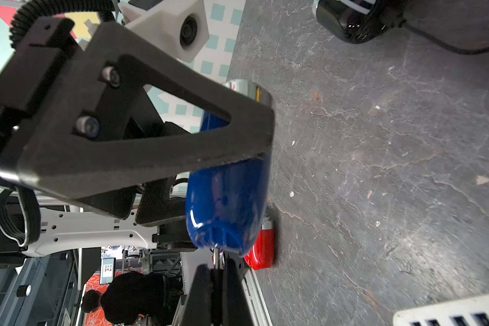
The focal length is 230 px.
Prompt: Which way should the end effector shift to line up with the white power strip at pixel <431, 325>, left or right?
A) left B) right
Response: B

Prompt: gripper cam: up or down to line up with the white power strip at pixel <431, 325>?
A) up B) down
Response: B

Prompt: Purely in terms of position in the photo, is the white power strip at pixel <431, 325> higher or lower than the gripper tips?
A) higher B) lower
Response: B

